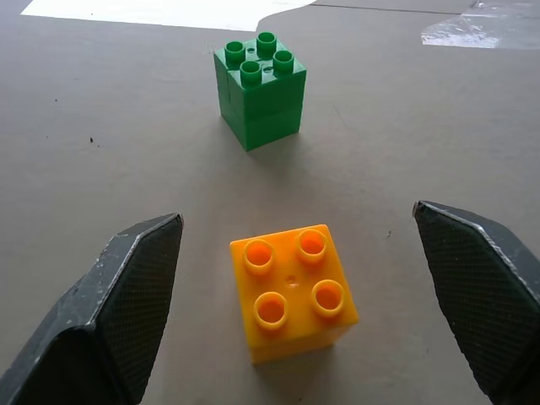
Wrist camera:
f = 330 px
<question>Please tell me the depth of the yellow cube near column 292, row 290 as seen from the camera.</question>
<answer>8.8 cm.</answer>
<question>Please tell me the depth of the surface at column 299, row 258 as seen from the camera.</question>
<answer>9.2 cm.</answer>
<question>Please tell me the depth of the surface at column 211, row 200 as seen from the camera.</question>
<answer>13.5 cm.</answer>
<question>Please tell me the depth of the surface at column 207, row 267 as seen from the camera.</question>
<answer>11.6 cm.</answer>
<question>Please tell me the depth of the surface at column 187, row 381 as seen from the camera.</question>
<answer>9.8 cm.</answer>
